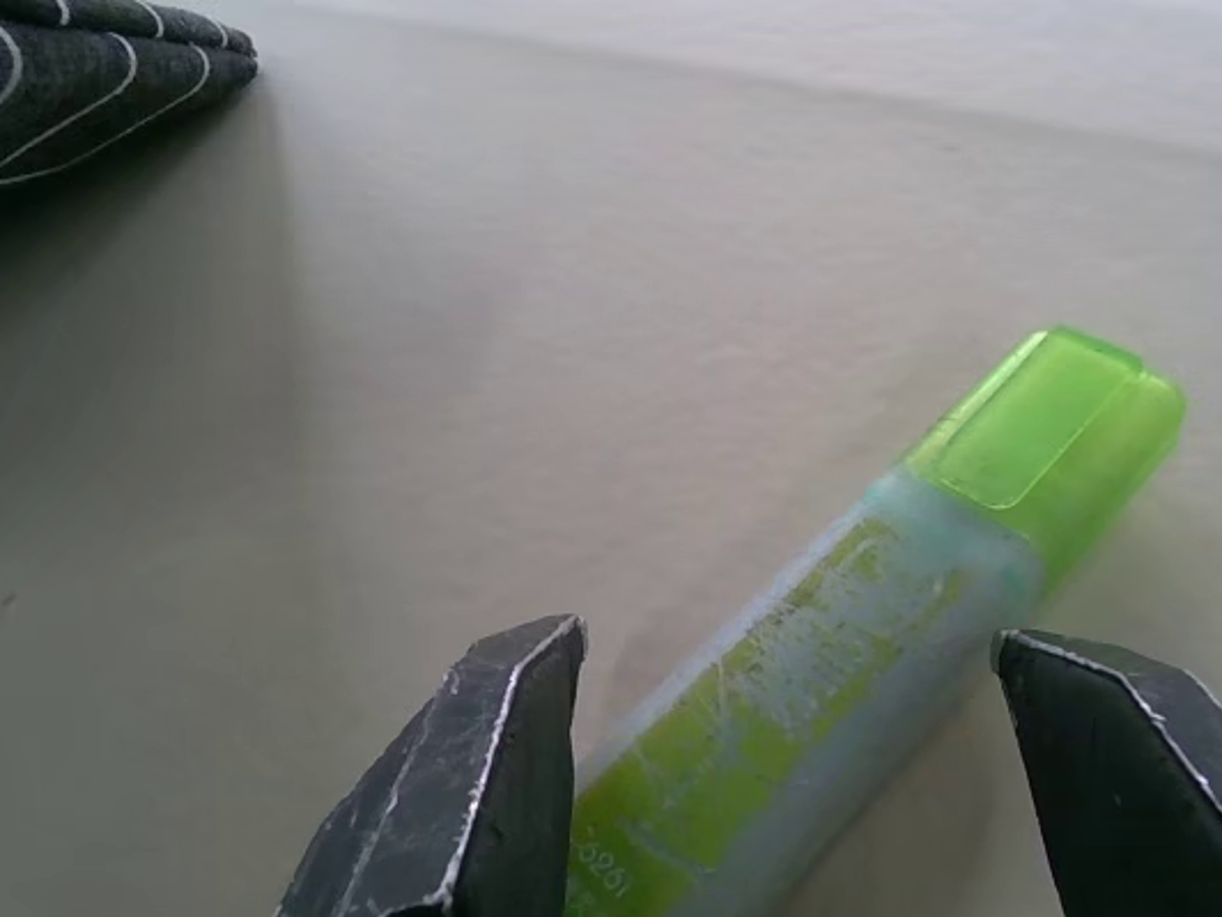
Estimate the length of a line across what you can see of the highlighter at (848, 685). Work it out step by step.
Real size ~ 2.5 cm
Edges: (759, 600), (914, 748)
Apparent size = sqrt((914 - 759)**2 + (748 - 600)**2) = 214 px
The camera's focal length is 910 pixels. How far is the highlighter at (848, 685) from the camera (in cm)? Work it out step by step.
Distance from the camera = focal length * real size / apparent size = 910 * 2.5 / 214 = 10.6 cm
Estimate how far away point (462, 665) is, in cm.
8.9
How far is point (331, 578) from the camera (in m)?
0.126
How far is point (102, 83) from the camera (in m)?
0.149
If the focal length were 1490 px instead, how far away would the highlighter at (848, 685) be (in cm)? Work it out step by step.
Distance from the camera = focal length * real size / apparent size = 1490 * 2.5 / 214 = 17.4 cm
